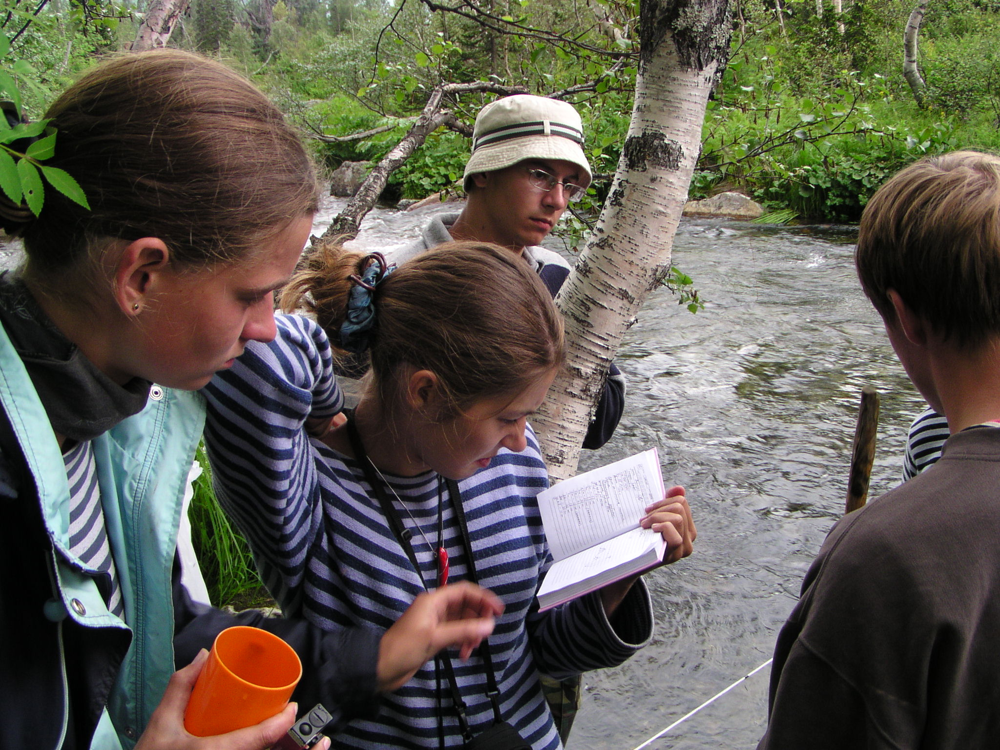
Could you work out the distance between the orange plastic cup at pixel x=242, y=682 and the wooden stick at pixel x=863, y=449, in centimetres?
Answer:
Somewhere around 114.2 cm.
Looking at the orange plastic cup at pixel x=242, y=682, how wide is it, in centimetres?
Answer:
The orange plastic cup at pixel x=242, y=682: about 7.6 cm.
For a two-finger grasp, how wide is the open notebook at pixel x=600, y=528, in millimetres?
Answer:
Maybe 142 mm.
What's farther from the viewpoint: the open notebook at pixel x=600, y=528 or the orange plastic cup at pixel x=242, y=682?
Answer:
The open notebook is further.
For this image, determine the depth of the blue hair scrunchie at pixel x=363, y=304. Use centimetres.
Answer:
Estimated at 122.9 cm.
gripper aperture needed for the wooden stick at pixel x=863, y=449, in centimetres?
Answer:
Roughly 3.4 cm.
